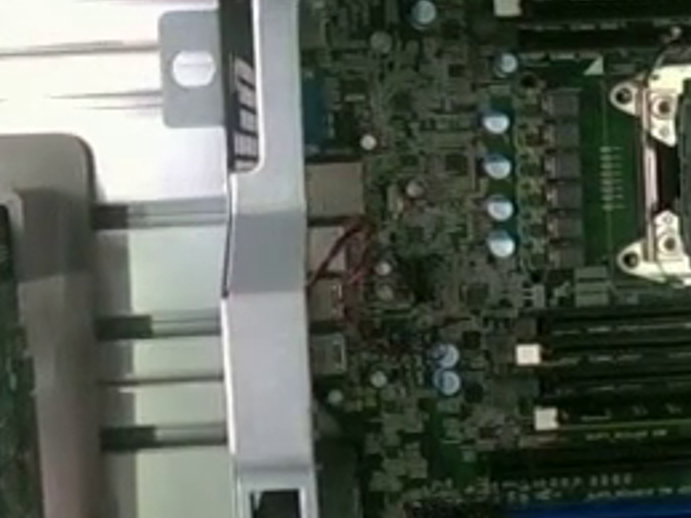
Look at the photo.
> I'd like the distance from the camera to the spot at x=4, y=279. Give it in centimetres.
33.4 cm.
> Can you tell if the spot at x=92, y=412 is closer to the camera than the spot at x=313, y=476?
No.
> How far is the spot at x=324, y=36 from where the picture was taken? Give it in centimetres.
35.3 cm.
